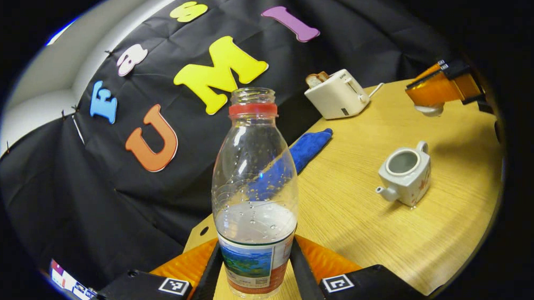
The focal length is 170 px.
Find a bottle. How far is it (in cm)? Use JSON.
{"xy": [255, 188], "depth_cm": 10.2}
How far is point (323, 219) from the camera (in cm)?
26.3
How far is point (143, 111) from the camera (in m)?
0.59
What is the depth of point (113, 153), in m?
0.61
